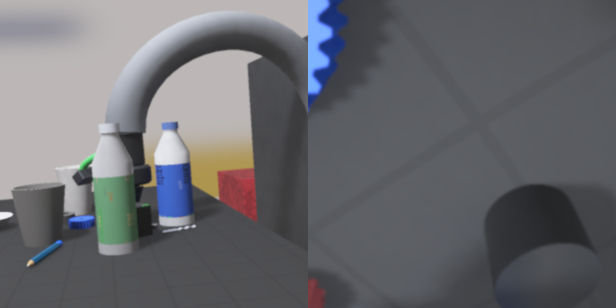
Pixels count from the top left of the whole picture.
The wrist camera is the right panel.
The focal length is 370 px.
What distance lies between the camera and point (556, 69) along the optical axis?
80 millimetres

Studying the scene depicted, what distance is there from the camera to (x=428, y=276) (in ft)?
0.357

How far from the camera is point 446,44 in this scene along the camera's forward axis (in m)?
0.076

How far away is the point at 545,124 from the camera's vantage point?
0.285 ft

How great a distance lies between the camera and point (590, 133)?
8.9 cm

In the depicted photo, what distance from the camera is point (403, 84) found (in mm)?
79

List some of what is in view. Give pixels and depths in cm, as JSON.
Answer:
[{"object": "cylinder", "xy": [539, 253], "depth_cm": 7.6}]

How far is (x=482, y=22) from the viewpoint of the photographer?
74mm
